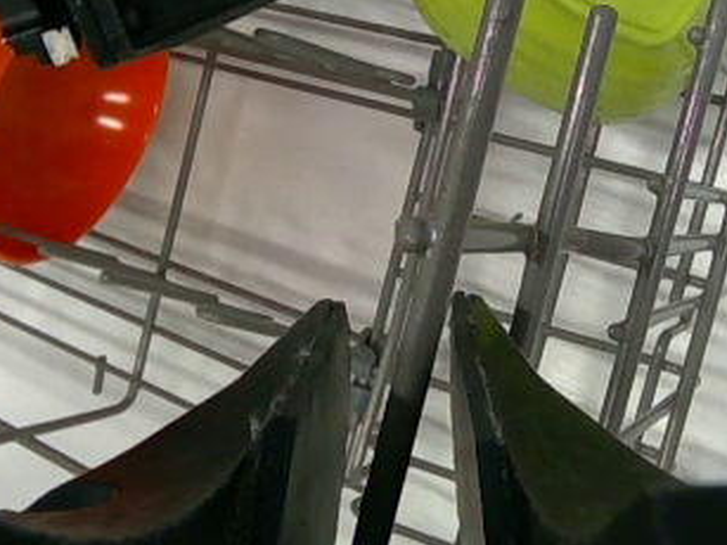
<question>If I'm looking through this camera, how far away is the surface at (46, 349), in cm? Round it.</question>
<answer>Somewhere near 49 centimeters.</answer>
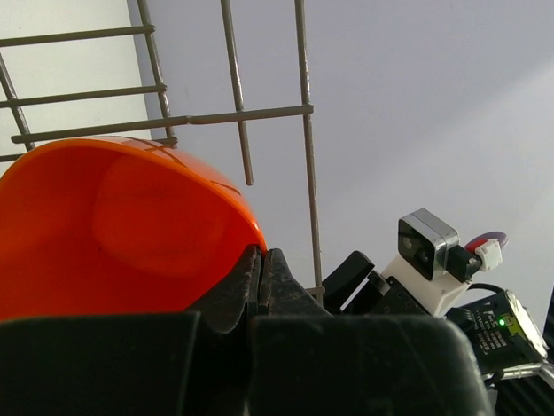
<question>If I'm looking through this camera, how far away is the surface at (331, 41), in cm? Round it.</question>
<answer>Somewhere near 70 centimeters.</answer>
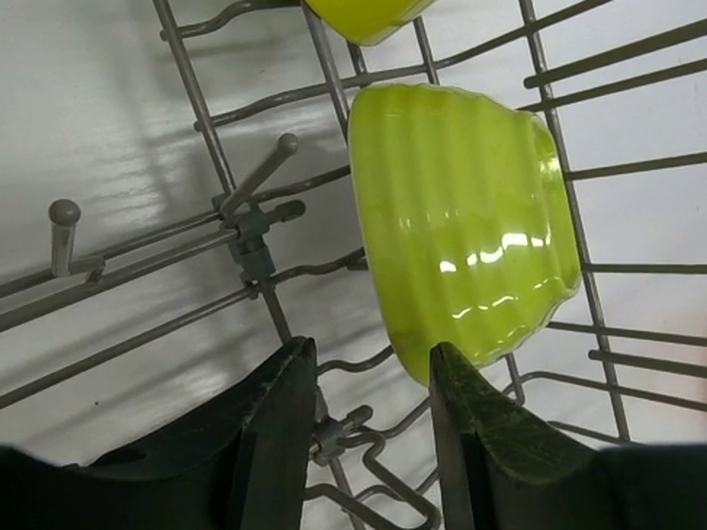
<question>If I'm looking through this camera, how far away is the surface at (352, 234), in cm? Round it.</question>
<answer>Somewhere near 26 centimeters.</answer>
